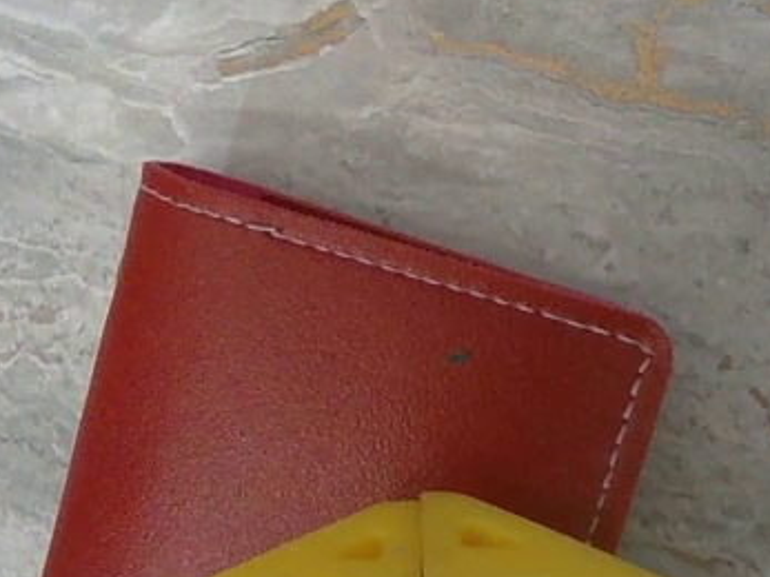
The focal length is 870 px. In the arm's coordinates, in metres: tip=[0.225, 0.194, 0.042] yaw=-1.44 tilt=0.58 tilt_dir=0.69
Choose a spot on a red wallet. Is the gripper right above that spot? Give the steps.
Red wallet: at (340, 413)
Where the gripper would land: (490, 474)
Offset right in the image ≈ -0.012 m
Offset up in the image ≈ 0.013 m
Image right, in the arm's axes = (cos(yaw), sin(yaw)) = (cos(-1.44), sin(-1.44)) = (0.130, -0.991)
Image up, in the arm's axes = (-sin(yaw), cos(yaw)) = (0.991, 0.130)
Move = offset right × image right + offset up × image up = -0.012 × (0.130, -0.991) + 0.013 × (0.991, 0.130) = (0.011, 0.014) m
New position = tip + move = (0.225, 0.194) + (0.011, 0.014) = (0.236, 0.208) m
Distance to move = √(0.011² + 0.014²) = 0.018 m
Lined up (within 0.02 m)? 0.018 < 0.02, so yes
